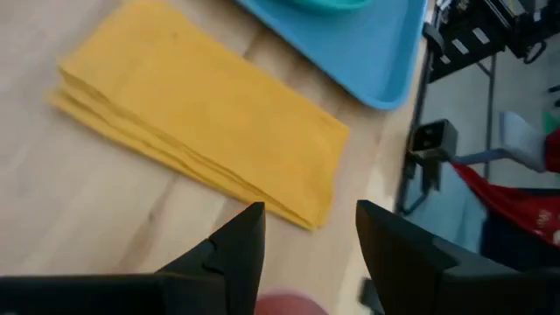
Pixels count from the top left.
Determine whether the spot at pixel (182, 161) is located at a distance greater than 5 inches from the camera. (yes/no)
Yes
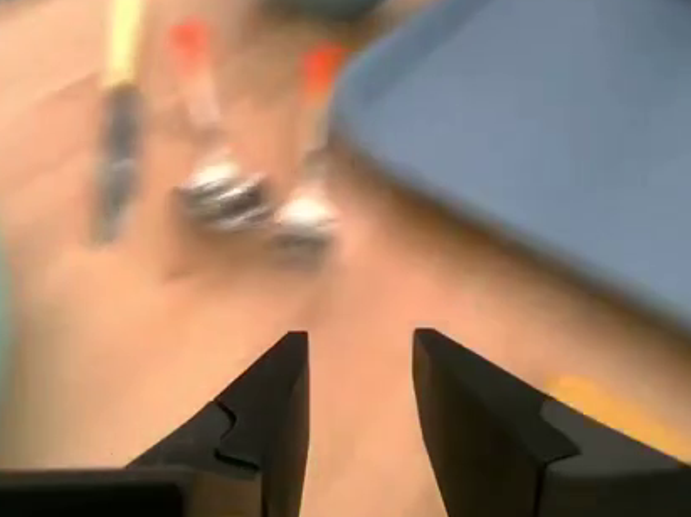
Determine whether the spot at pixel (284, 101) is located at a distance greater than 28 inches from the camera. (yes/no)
No
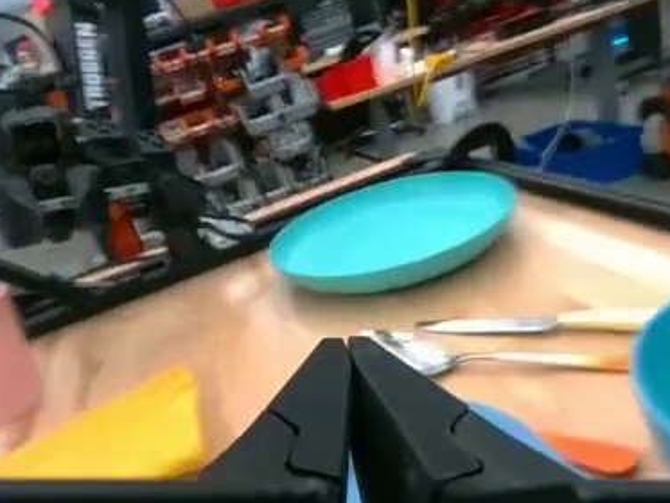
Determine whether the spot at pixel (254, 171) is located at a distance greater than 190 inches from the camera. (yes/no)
No
